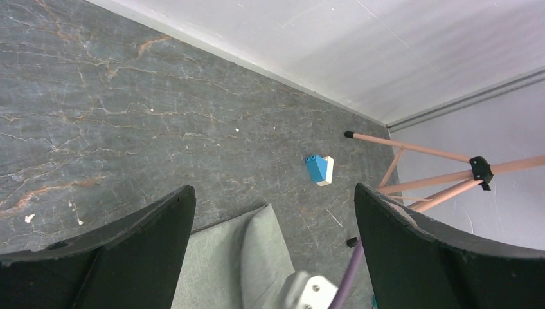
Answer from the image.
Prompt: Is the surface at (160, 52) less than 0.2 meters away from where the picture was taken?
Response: no

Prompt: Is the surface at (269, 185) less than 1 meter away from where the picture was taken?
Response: yes

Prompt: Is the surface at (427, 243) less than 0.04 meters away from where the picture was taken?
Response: no

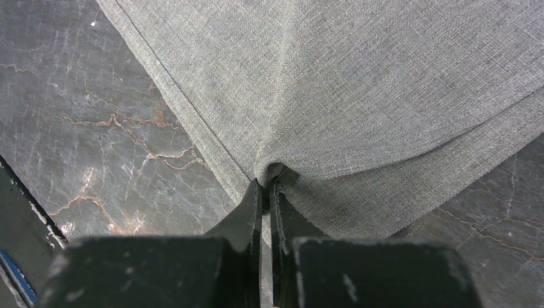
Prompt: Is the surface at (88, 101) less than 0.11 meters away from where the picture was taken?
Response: no

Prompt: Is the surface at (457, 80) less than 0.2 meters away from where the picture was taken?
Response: yes

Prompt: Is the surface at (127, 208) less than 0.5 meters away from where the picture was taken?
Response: yes

